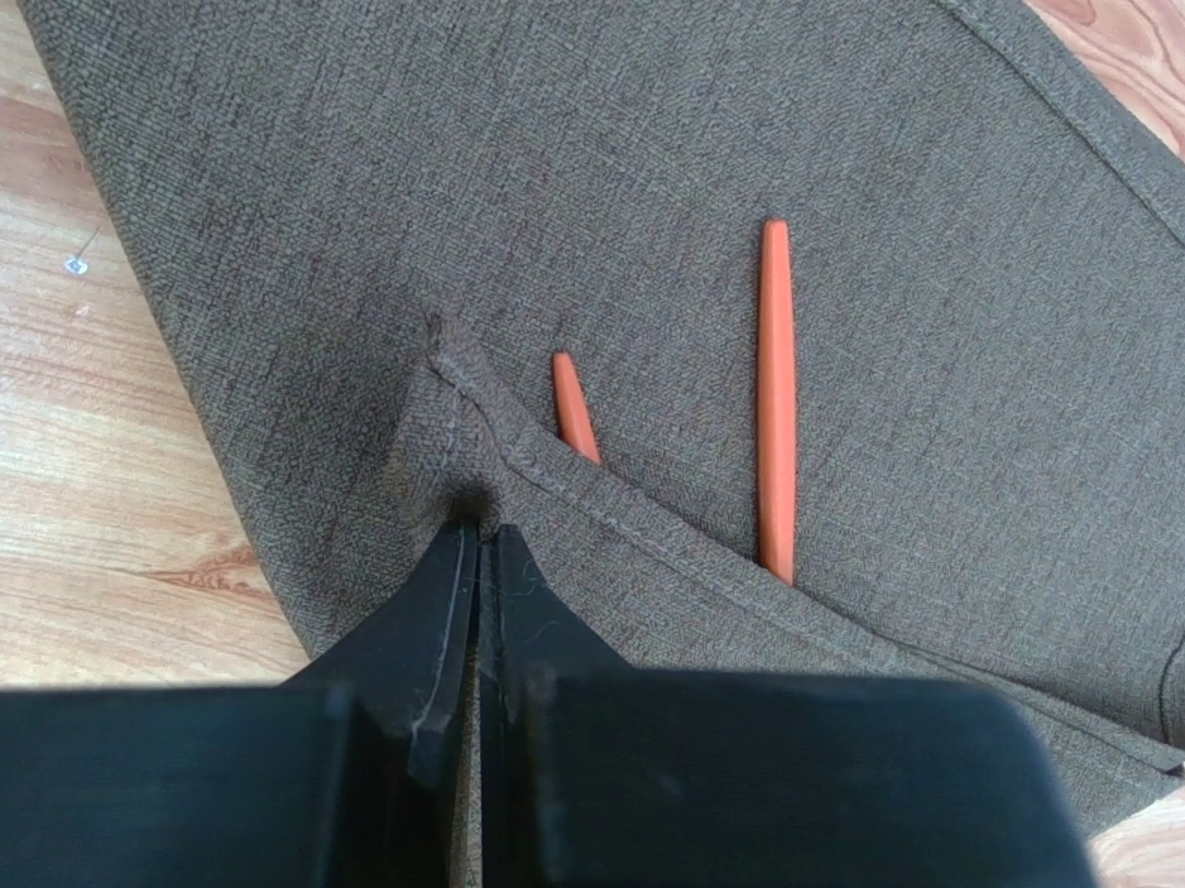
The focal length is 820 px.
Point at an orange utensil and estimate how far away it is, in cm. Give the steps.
Position in the image: (775, 307)
Opposite edges: (776, 220), (776, 575)
Apparent size = 575 - 220 = 355 px
Actual size ≈ 8.1 cm
Depth = focal length × actual size / apparent size = 820 × 8.1 / 355 = 18.7 cm
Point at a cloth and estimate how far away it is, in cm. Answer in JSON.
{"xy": [439, 191], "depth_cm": 14.8}
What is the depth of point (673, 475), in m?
0.182
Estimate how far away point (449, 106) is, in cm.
14.5
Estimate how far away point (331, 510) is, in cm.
15.4
